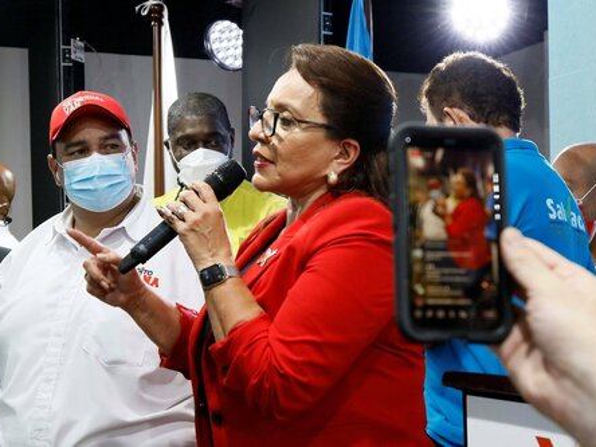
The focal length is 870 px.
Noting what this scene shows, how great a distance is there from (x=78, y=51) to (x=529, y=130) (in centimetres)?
399

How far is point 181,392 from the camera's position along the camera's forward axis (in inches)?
81.6

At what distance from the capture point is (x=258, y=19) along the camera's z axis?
502cm

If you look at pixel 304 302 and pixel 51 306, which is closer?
pixel 304 302

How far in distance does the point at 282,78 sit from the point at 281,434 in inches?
25.7

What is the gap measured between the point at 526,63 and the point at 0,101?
470 centimetres

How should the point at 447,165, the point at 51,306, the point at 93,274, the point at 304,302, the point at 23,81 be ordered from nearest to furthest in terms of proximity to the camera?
the point at 447,165 < the point at 304,302 < the point at 93,274 < the point at 51,306 < the point at 23,81

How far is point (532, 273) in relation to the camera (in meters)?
0.75

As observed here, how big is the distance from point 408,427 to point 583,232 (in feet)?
3.63

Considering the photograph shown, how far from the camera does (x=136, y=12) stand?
286 inches

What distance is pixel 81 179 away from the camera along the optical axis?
7.48 ft

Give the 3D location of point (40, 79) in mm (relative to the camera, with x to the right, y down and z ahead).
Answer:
(-2048, -1145, 6924)

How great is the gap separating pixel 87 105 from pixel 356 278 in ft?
4.02

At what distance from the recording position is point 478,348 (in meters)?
2.11

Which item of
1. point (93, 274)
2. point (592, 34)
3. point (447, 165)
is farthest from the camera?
point (592, 34)

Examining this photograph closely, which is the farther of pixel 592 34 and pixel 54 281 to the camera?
pixel 592 34

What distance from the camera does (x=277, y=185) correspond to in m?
1.62

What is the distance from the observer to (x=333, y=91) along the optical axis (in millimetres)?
1591

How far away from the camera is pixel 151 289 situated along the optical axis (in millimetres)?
1940

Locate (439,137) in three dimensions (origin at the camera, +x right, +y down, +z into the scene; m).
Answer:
(0.13, -0.08, 0.77)

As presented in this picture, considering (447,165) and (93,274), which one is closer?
(447,165)

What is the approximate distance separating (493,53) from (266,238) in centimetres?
660

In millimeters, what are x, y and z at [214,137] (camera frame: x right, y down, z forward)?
(-318, -326, 3293)
